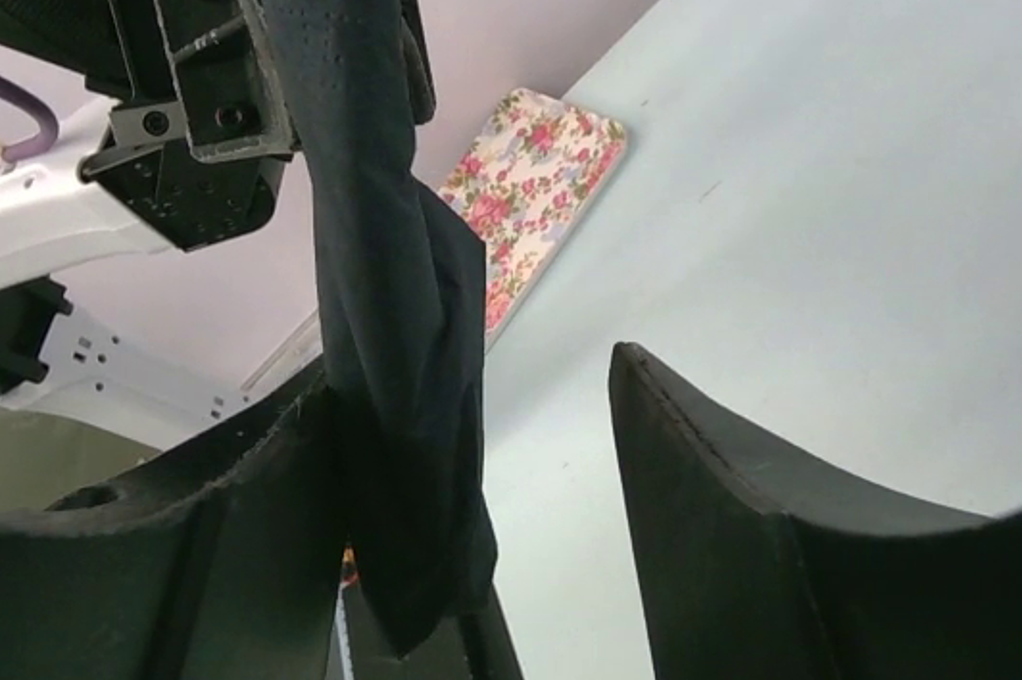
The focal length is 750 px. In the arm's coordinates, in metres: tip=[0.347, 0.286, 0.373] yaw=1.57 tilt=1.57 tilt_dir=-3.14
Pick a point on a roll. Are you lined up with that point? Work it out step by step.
Roll: at (362, 183)
Going straight down, the gripper lands at: (961, 654)
Gap right in the image ≈ 0.024 m, after correcting for the viewing angle (in raw pixels, the point is left of the landing spot)
Gap up in the image ≈ -0.011 m, after correcting for the viewing angle (in raw pixels, the point is above the landing spot)
Image right, in the arm's axes = (cos(yaw), sin(yaw)) = (cos(1.57), sin(1.57)) = (0.001, 1.000)
Image up, in the arm's axes = (-sin(yaw), cos(yaw)) = (-1.000, 0.001)
Move = gap right × image right + gap up × image up = 0.024 × (0.001, 1.000) + (-0.011) × (-1.000, 0.001) = (0.011, 0.024) m
New position = tip + move = (0.347, 0.286) + (0.011, 0.024) = (0.358, 0.310) m
Distance to move = √(0.011² + 0.024²) = 0.026 m
Lined up (within 0.02 m)? 0.026 ≥ 0.02, so no
